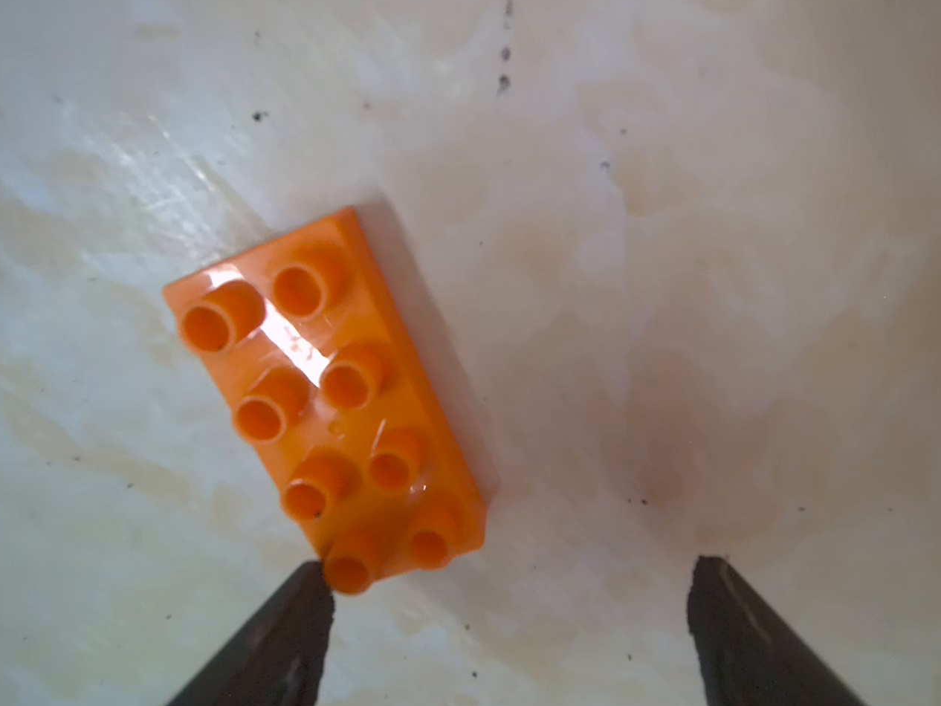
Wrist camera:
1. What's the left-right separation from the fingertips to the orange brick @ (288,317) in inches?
left by 1.4
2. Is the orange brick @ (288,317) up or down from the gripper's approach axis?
up
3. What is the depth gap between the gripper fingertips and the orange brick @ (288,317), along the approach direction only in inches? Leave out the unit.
0.3
